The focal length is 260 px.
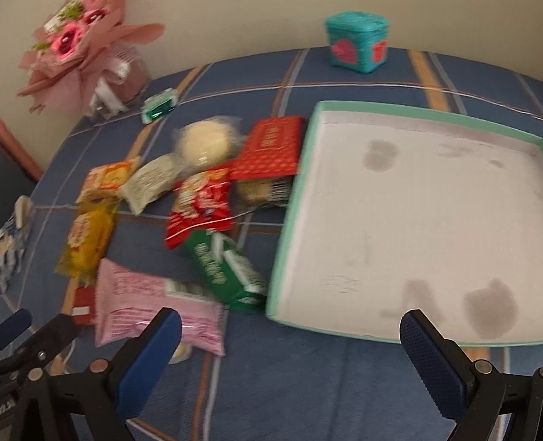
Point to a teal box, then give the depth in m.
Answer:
(356, 41), 0.291 m

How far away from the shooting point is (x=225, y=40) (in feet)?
1.534

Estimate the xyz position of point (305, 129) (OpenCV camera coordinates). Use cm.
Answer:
(3.7, -10.4, 28.6)

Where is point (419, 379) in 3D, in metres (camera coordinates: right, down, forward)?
(0.103, 0.112, 0.139)

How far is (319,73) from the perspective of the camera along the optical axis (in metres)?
0.350

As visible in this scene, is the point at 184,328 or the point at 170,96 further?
the point at 170,96

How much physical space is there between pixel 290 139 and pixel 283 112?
0.271 feet

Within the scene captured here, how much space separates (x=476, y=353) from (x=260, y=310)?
174 millimetres

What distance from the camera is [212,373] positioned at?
0.592ft

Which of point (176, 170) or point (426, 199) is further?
point (176, 170)

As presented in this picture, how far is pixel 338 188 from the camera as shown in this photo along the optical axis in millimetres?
236

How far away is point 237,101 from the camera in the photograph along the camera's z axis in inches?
13.92

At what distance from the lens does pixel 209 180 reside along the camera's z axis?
0.789 ft

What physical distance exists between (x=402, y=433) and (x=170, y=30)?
2.438 feet

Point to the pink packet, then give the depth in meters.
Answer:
[147,304], 0.156 meters

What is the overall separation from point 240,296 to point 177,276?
0.310ft

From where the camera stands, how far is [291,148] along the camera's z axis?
24.0cm

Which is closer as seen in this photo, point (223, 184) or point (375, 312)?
point (375, 312)

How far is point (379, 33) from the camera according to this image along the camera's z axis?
0.279 meters
